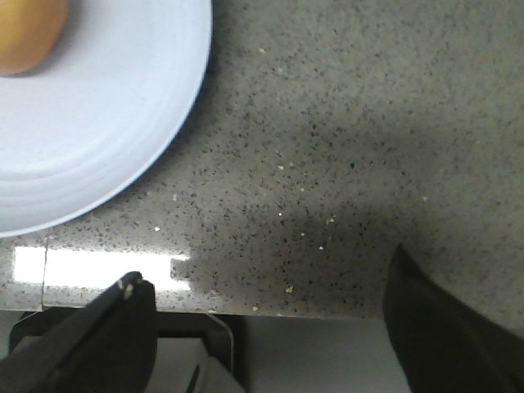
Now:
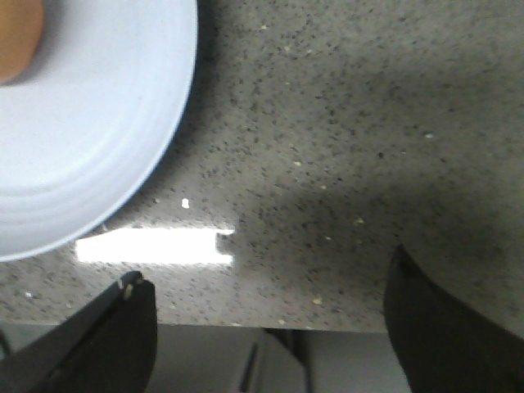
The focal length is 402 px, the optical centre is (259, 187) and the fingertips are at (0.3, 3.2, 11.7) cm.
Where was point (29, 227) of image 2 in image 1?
[17, 209]
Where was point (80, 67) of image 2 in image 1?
[90, 68]
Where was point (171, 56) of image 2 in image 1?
[179, 65]
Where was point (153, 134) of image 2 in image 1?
[155, 131]
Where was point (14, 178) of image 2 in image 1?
[8, 163]
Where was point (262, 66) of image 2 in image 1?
[257, 82]
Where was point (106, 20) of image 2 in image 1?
[121, 29]
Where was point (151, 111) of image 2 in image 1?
[154, 112]
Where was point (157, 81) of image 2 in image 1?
[163, 86]
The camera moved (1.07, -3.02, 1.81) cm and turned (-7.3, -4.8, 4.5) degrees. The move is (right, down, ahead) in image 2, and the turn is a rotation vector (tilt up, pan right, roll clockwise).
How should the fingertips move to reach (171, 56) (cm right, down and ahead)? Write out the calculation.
Match in image 1: (179, 65)
Lens distortion: small
Without the rotation = (179, 65) rotated by (7.3, 4.8, -4.5) degrees = (199, 14)
Shift in y = 14 - 56 = -42 px
Pixels from centre = 14 - 187 = -173 px
Depth = (focal length · move down - pixels from centre · move ahead) / shift = (402 · (-3.02) - (-173) · 1.81) / (-42) = (-1214.04 - (-313.13)) / (-42) = -900.91 / (-42) = 21.5 cm
Right of the camera = (x - centre x) · depth / focal length = (171 - 259) · 21.5 / 402 = -4.7 cm
Down from the camera = (y - centre y) · depth / focal length = (56 - 187) · 21.5 / 402 = -7.0 cm
From the fingertips = (right, down, depth) - fingertips = (-4.7, -7.0, 21.5) - (0.3, 3.2, 11.7) = (-5.0, -10.2, 9.8) cm
Between the fingers? no
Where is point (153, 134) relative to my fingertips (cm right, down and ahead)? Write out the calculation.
Match in image 1: (155, 131)
Lens distortion: small
Without the rotation = (155, 131) rotated by (7.3, 4.8, -4.5) degrees = (182, 86)
Shift in y = 86 - 134 = -48 px
Pixels from centre = 86 - 187 = -101 px
Depth = (focal length · move down - pixels from centre · move ahead) / shift = (402 · (-3.02) - (-101) · 1.81) / (-48) = (-1214.04 - (-182.81)) / (-48) = -1031.23 / (-48) = 21.5 cm
Right of the camera = (x - centre x) · depth / focal length = (153 - 259) · 21.5 / 402 = -5.7 cm
Down from the camera = (y - centre y) · depth / focal length = (134 - 187) · 21.5 / 402 = -2.8 cm
From the fingertips = (right, down, depth) - fingertips = (-5.7, -2.8, 21.5) - (0.3, 3.2, 11.7) = (-6.0, -6.0, 9.8) cm
Between the fingers? no
